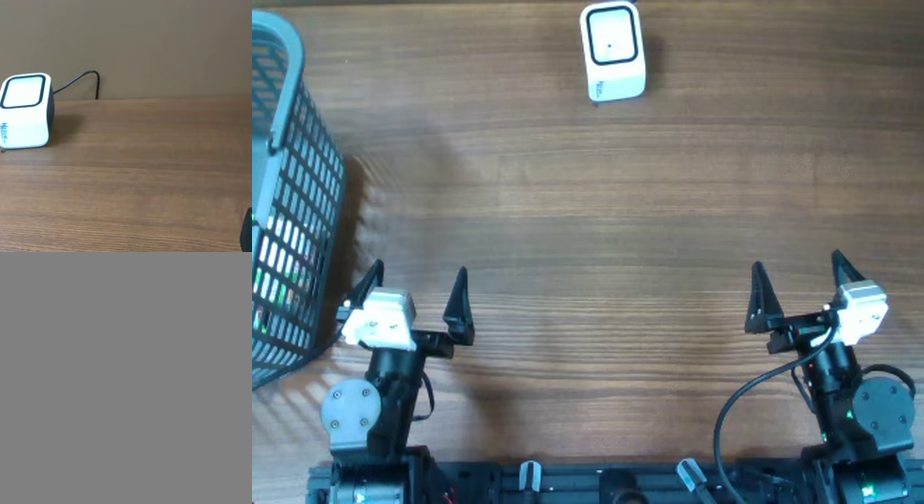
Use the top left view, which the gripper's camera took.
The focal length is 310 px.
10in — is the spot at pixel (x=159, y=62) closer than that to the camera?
No

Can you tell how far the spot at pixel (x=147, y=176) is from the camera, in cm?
41.4cm.

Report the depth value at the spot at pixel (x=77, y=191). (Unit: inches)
It's about 15.5in away.

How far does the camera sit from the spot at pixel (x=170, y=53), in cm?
That's 58.1cm.

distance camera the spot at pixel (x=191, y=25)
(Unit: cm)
55.2cm from the camera.

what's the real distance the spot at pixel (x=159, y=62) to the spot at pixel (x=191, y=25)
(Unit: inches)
Estimated: 3.5in.

